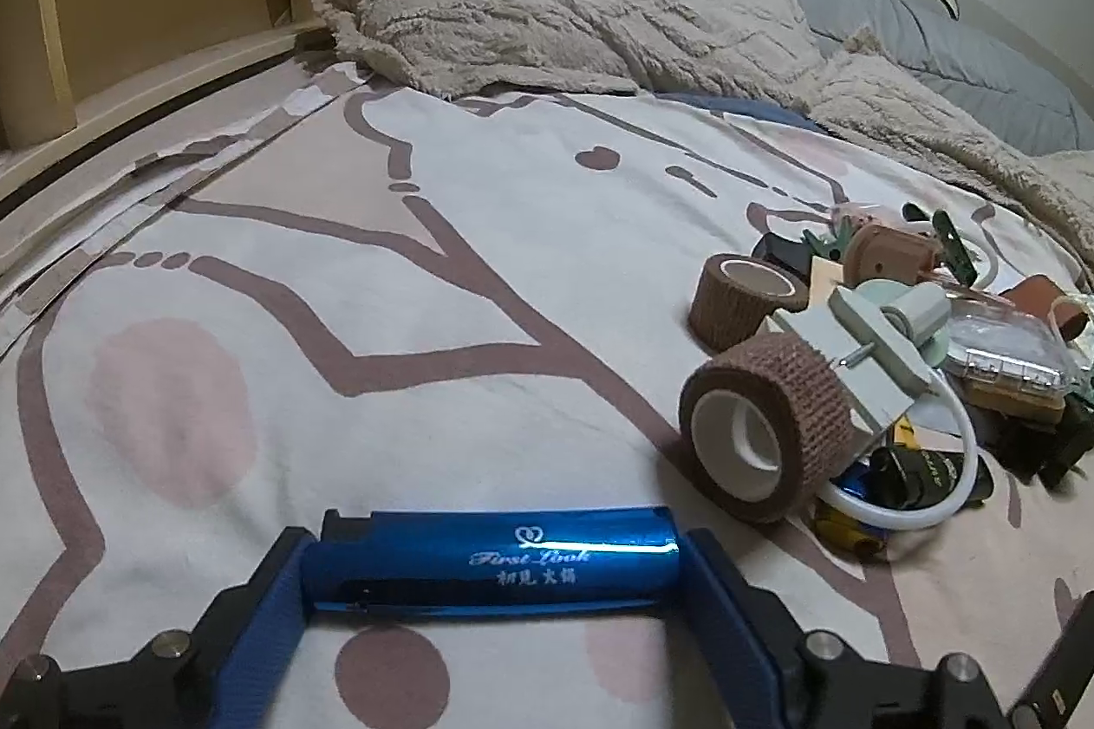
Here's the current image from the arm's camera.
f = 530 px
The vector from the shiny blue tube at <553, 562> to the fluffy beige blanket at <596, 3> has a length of 0.526 m.
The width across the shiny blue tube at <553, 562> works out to 0.021 m.
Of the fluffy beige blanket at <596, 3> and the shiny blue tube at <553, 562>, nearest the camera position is the shiny blue tube.
